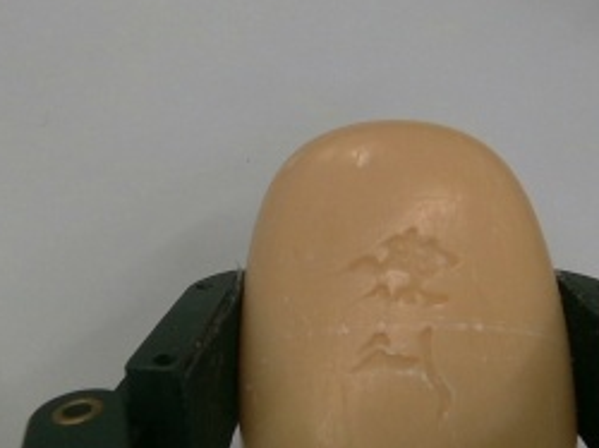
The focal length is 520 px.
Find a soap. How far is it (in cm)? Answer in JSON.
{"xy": [408, 403], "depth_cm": 7.3}
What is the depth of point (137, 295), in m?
0.163
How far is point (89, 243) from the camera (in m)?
0.172
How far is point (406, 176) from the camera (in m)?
0.085
